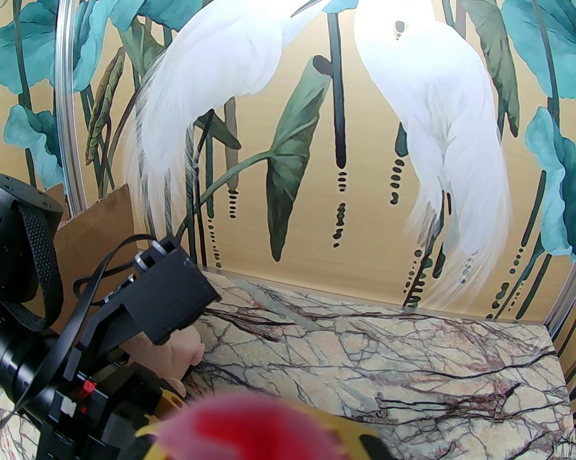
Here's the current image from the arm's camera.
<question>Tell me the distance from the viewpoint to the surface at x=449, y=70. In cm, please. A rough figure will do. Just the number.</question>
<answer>32</answer>
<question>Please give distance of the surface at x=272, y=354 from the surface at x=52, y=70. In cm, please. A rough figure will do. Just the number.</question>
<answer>76</answer>
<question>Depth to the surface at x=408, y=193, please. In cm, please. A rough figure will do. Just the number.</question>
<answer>43</answer>
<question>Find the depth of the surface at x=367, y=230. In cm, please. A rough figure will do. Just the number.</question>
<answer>48</answer>
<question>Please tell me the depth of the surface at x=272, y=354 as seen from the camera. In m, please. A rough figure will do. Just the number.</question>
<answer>0.41</answer>
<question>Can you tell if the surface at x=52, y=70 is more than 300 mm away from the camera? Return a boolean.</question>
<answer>True</answer>
